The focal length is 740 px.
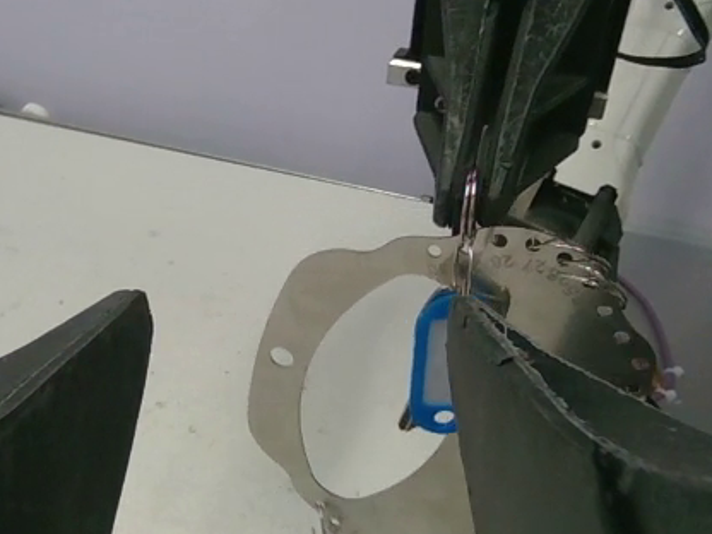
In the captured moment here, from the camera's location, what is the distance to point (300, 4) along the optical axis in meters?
0.825

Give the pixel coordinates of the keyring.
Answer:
(281,377)

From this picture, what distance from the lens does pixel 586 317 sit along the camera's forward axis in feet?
0.665

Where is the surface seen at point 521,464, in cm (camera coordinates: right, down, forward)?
(2.0, 2.4, 9.4)

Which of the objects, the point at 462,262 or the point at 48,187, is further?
the point at 48,187

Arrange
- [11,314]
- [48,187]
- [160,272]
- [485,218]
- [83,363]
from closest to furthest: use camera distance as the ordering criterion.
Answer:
[83,363], [485,218], [11,314], [160,272], [48,187]

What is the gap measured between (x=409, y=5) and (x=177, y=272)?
38.7 cm

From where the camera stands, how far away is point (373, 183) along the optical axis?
915 mm

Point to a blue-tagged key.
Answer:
[433, 358]

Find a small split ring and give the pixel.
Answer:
(469, 213)

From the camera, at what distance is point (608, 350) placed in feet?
0.657

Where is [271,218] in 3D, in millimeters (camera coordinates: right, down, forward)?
(-89, -51, 767)

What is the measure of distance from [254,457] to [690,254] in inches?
21.39

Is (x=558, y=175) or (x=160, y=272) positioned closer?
(x=558, y=175)

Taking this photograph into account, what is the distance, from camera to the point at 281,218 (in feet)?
2.525

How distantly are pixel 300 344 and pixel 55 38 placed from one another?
2.800 ft

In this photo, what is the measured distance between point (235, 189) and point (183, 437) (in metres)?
0.370

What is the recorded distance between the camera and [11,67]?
96.6 centimetres

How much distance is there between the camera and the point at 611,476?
0.067 metres

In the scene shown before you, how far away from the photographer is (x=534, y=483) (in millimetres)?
88
